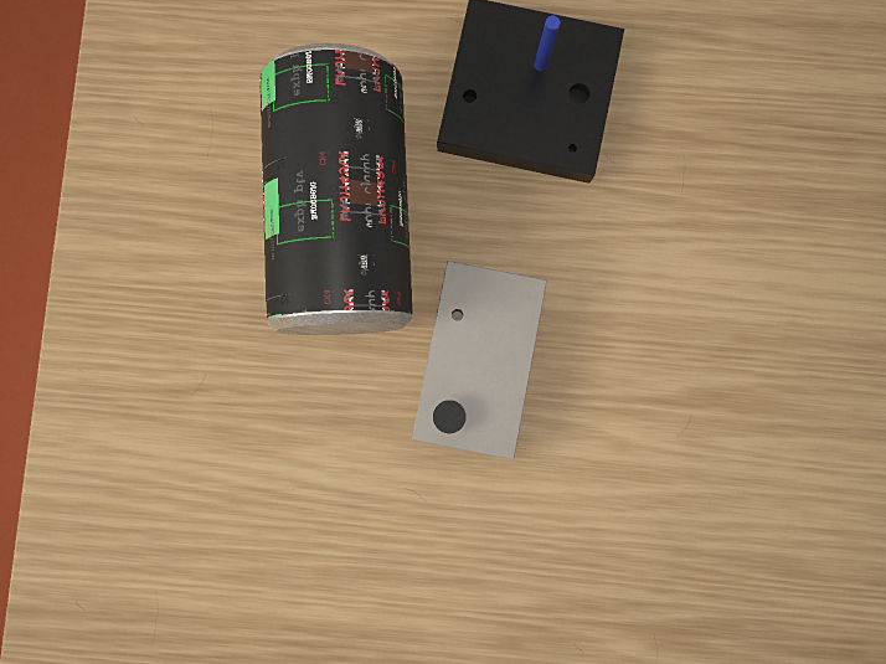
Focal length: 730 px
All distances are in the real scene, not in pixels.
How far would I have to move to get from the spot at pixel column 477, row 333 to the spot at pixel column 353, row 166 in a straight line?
97mm
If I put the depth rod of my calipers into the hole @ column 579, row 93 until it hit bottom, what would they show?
6mm
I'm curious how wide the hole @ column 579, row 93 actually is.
11mm
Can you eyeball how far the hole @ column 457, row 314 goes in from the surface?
11mm
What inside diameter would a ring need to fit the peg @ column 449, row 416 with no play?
15mm
